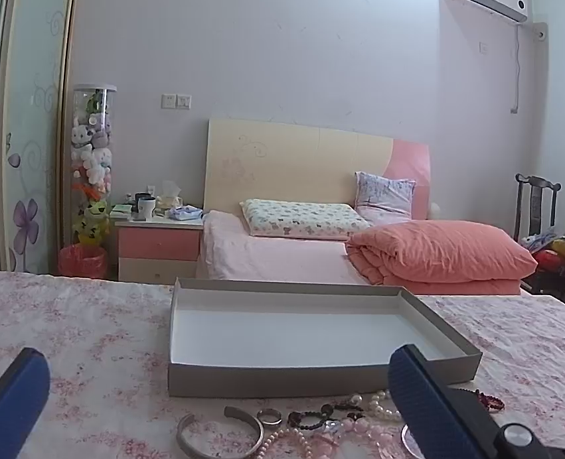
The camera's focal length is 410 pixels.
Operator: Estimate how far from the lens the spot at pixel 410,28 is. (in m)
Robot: About 2.51 metres.
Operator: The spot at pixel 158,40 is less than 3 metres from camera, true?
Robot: Yes.
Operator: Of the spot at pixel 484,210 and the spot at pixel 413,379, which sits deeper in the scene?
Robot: The spot at pixel 484,210.
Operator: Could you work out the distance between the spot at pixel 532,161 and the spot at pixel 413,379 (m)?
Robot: About 3.61 metres.
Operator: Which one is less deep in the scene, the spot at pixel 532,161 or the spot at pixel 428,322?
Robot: The spot at pixel 428,322.
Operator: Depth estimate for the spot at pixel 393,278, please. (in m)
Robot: About 1.45 metres.
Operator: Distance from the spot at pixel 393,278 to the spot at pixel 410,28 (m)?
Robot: About 1.96 metres.
